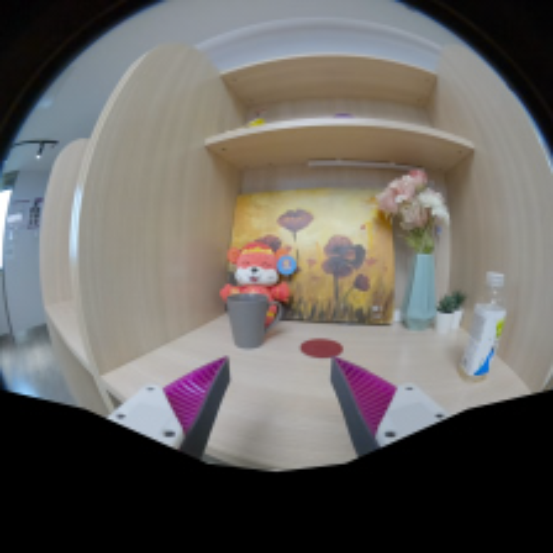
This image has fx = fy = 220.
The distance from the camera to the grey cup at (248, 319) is 41 centimetres.
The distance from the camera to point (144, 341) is 36 centimetres.
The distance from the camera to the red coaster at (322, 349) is 42 centimetres.
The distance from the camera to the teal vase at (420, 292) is 46 centimetres.
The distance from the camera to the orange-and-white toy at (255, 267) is 54 centimetres.
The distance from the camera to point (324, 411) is 23 centimetres.
